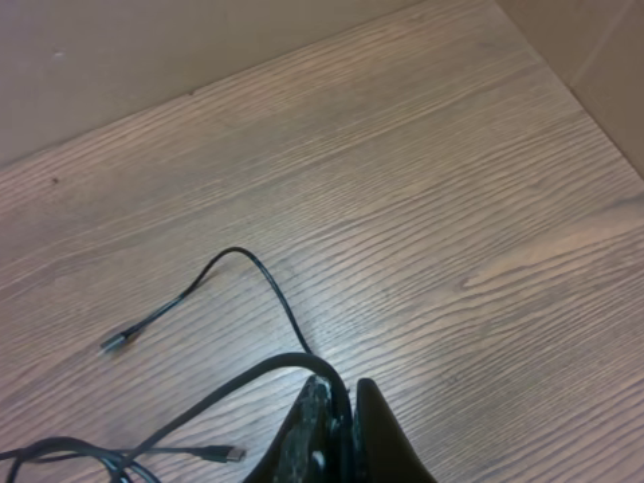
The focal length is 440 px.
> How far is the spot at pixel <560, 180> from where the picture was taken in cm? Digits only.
49.7
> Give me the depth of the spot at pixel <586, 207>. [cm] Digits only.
48.3
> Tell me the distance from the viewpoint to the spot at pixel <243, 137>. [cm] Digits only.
54.9
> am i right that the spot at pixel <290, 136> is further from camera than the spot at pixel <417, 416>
yes
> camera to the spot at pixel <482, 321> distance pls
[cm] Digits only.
44.9
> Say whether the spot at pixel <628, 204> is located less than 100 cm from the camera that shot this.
yes
